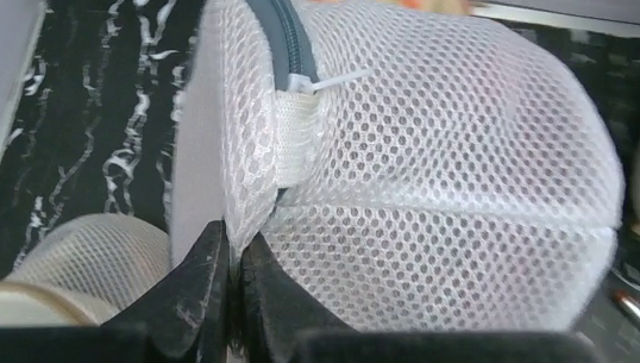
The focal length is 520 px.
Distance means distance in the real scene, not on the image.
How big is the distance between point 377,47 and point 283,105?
0.04 meters

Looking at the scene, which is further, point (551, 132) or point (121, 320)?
point (551, 132)

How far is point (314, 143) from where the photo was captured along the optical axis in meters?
0.14

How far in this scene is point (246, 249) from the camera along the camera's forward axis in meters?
0.12

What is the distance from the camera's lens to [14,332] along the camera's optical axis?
3.1cm

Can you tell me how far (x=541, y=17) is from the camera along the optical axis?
0.47 metres

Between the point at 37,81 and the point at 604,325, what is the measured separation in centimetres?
51.4

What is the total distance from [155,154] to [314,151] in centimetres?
32.4

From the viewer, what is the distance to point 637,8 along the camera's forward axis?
47.1 centimetres

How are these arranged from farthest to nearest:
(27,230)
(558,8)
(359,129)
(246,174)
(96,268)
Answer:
(558,8) > (27,230) > (96,268) > (359,129) > (246,174)

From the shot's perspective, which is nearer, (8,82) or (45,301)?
(45,301)

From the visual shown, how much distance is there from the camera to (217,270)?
0.336 feet

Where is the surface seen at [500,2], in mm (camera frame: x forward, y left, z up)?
(483, -159, 160)

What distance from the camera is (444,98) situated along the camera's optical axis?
0.16 m

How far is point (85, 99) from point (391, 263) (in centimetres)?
38.5

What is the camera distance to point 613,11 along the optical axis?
0.47m

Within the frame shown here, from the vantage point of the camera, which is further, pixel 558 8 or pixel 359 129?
pixel 558 8

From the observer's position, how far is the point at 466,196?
152 mm

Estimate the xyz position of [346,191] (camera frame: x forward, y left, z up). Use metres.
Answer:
(0.146, -0.007, -0.003)

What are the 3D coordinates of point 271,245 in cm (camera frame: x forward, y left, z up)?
(14.3, 1.4, -1.8)

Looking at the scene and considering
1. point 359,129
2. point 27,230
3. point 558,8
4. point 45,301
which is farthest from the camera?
point 558,8

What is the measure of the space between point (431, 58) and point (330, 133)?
0.140 ft
